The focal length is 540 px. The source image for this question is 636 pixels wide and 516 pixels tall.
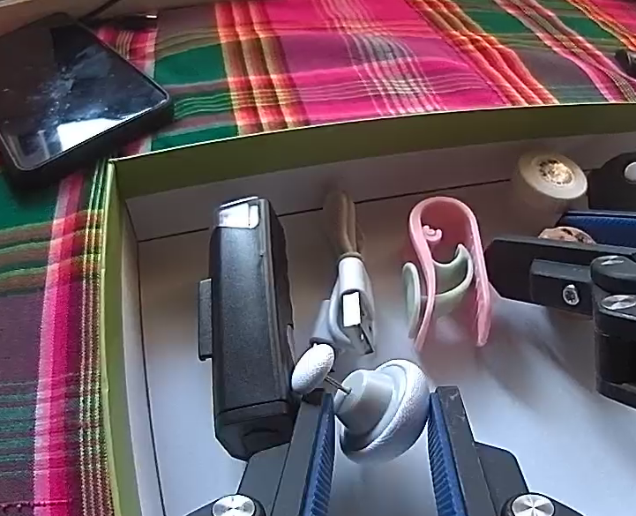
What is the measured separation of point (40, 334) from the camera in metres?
0.15

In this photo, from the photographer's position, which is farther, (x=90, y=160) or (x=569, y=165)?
(x=90, y=160)

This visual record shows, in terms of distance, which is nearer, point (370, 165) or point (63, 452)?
point (63, 452)

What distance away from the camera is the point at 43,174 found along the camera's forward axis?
19.6 centimetres

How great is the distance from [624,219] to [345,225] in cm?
8.8

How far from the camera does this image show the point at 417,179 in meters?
0.19

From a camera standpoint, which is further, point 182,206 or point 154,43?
point 154,43

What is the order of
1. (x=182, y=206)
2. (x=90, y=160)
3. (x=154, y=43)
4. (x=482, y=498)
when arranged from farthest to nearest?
(x=154, y=43), (x=90, y=160), (x=182, y=206), (x=482, y=498)

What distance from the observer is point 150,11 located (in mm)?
308

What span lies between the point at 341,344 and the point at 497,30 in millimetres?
255

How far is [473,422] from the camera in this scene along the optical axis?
136 mm

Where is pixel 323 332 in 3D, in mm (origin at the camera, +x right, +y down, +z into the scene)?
(1, 20, 146)

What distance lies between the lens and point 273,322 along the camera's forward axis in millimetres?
126

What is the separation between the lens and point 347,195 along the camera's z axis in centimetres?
17.3

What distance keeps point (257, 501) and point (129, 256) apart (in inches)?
3.82

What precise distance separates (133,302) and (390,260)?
0.08m

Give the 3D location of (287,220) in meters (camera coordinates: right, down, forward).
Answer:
(-0.010, -0.012, 0.183)

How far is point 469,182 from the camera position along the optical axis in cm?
19.5

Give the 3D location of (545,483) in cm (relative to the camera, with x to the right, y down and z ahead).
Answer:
(5.8, 5.9, 12.3)

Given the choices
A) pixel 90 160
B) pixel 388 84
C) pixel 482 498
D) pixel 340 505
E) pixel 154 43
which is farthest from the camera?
pixel 154 43

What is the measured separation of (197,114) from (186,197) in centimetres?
7.5

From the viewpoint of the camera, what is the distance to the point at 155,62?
0.26 metres

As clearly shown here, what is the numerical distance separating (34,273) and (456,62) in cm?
22.3
